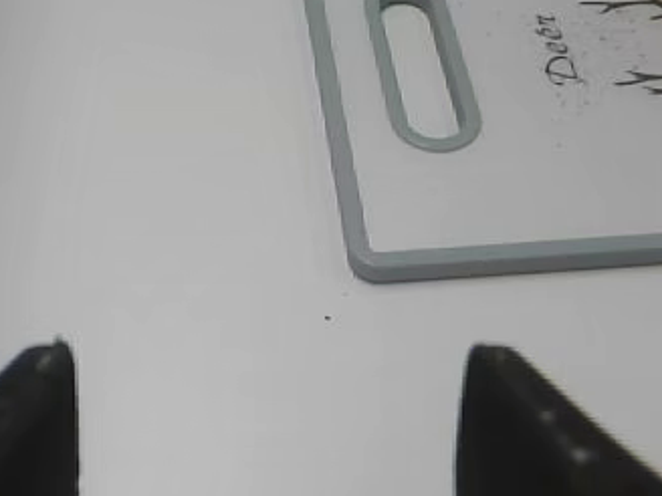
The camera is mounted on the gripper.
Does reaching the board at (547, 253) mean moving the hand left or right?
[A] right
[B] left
A
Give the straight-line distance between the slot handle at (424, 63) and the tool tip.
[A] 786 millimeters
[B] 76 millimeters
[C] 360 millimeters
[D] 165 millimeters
C
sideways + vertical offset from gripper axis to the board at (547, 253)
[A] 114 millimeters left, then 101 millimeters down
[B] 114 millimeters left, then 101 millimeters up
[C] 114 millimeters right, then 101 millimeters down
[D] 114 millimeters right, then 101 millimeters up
C
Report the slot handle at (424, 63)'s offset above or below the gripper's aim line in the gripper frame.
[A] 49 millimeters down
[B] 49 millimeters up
A
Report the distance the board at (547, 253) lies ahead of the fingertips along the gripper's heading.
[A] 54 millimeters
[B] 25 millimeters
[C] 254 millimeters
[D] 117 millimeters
C
